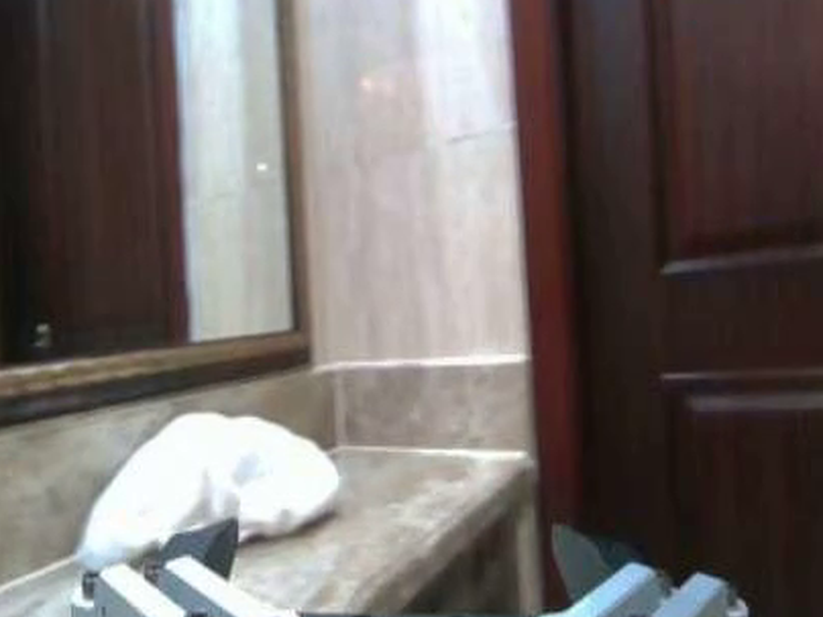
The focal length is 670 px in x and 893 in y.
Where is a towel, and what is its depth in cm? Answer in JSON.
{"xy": [214, 481], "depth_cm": 76.3}
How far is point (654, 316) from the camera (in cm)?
111.8
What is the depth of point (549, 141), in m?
1.080
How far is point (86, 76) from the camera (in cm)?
177.6
